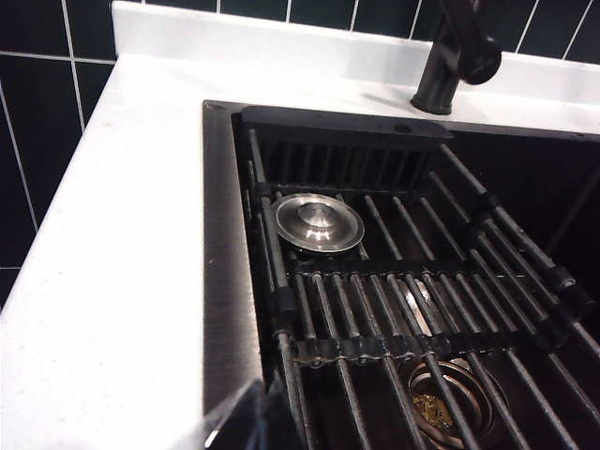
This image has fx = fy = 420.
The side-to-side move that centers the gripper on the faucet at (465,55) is 152 mm to the right.
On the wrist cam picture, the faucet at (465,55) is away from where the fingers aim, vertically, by 25 mm up.
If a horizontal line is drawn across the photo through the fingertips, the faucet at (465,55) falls above it.
